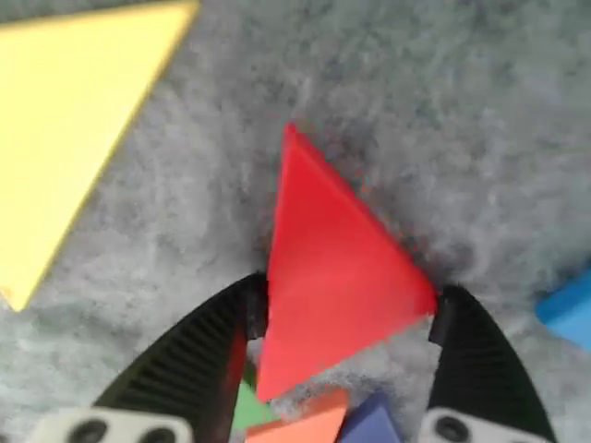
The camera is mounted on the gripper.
Can you tell if pixel [235, 151] is more than 0.05m away from the camera?
Answer:
Yes.
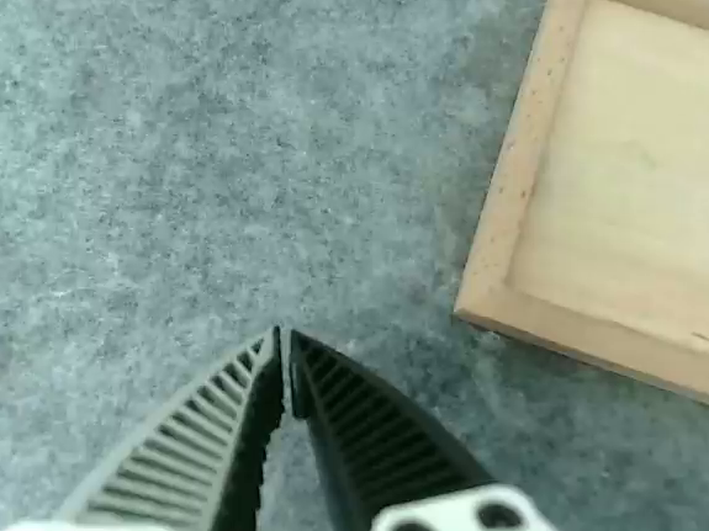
Can you tell if pixel [100, 401] is more than 0.063m away from the camera?
Answer:
Yes.
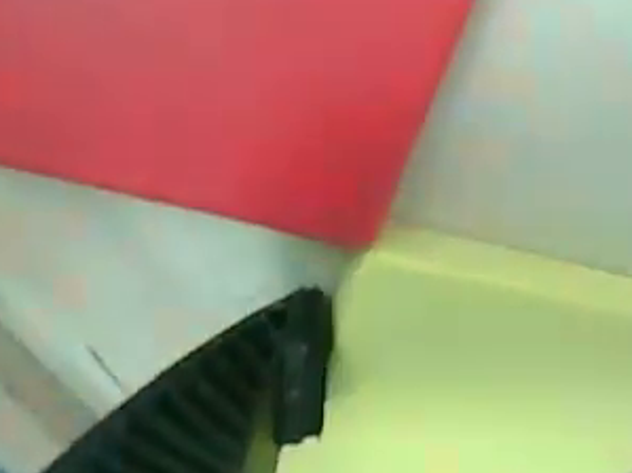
Can you tell if pixel [603, 262] is more than 0.25m away from the camera?
Answer:
No.
